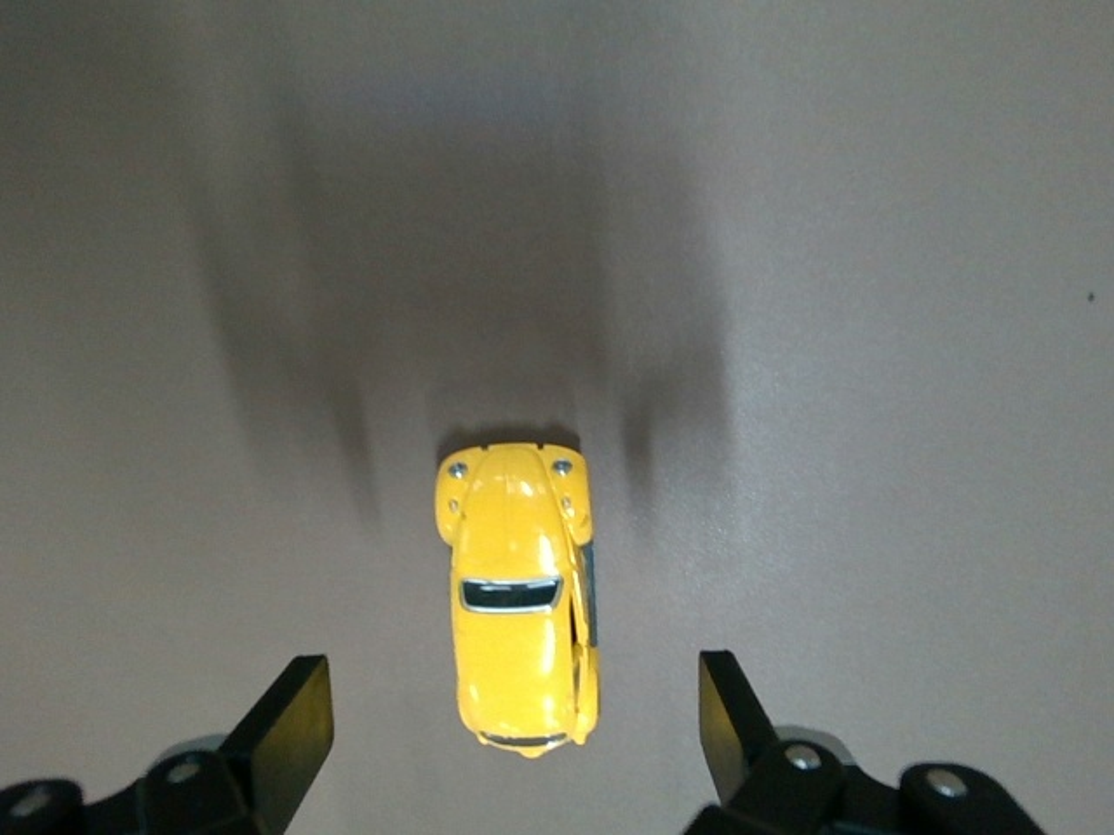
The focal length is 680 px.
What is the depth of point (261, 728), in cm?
11.9
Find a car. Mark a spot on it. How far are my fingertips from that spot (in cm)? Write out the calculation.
Where the fingertips would meet: pixel (517, 665), depth ≈ 16.4 cm
Car: pixel (517, 594), depth ≈ 17.6 cm
Forward = object depth − fingertip depth = 17.6 − 16.4 = 1.2 cm
Right of the fingertips ≈ -0.1 cm
Down from the fingertips ≈ -1.4 cm
Straight-line distance = √(forward² + right² + down²) = √(1.2² + (-0.1)² + (-1.4)²) = 1.8 cm
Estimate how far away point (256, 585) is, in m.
0.226
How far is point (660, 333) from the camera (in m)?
0.196
